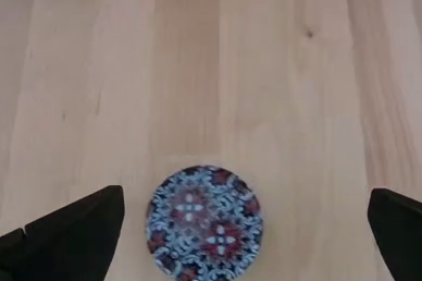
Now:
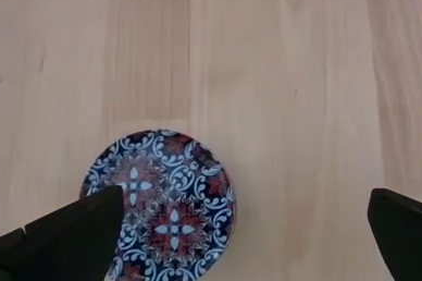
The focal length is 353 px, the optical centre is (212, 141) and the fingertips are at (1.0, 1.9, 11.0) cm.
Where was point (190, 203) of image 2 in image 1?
[232, 220]
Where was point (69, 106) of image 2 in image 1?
[121, 142]
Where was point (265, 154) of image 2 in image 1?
[280, 183]
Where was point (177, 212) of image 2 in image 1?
[223, 227]
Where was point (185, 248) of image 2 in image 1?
[228, 254]
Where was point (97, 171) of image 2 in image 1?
[160, 196]
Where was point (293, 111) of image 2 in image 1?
[300, 150]
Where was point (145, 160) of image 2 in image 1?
[197, 188]
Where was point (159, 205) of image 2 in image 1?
[209, 222]
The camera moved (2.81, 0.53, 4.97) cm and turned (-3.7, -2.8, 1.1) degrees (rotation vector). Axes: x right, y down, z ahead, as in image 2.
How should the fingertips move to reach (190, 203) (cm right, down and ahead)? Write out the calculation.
Match in image 1: (232, 220)
Lens distortion: small
Corrected for the turn = (232, 220) rotated by (3.7, 2.8, -1.1) degrees = (250, 196)
Shift in x = 250 − 190 = 60 px
Pixels from centre = 250 − 212 = 38 px
Depth = (focal length × move right − pixels from centre × move ahead) / shift = (353 × 2.81 − 38 × 4.97) / 60 = (991.93 − 188.86) / 60 = 803.07 / 60 = 13.4 cm
Right of the camera = (x − centre x) × depth / focal length = (190 − 212) × 13.4 / 353 = -0.8 cm
Down from the camera = (y − centre y) × depth / focal length = (203 − 141) × 13.4 / 353 = 2.4 cm
From the fingertips = (right, down, depth) − fingertips = (-0.8, 2.4, 13.4) − (1.0, 1.9, 11.0) = (-1.8, 0.5, 2.4) cm
If I closed now, would that point be between the fingertips? no
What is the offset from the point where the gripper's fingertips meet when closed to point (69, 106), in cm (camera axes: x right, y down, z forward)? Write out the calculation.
Match in image 1: (121, 142)
Lens distortion: small
Corrected for the turn = (121, 142) rotated by (3.7, 2.8, -1.1) degrees = (139, 121)
Shift in x = 139 − 69 = 70 px
Pixels from centre = 139 − 212 = -73 px
Depth = (focal length × move right − pixels from centre × move ahead) / shift = (353 × 2.81 − (-73) × 4.97) / 70 = (991.93 − (-362.81)) / 70 = 1354.74 / 70 = 19.4 cm
Right of the camera = (x − centre x) × depth / focal length = (69 − 212) × 19.4 / 353 = -7.9 cm
Down from the camera = (y − centre y) × depth / focal length = (106 − 141) × 19.4 / 353 = -1.9 cm
From the fingertips = (right, down, depth) − fingertips = (-7.9, -1.9, 19.4) − (1.0, 1.9, 11.0) = (-8.9, -3.8, 8.4) cm
If I closed now, would that point be between the fingertips? no
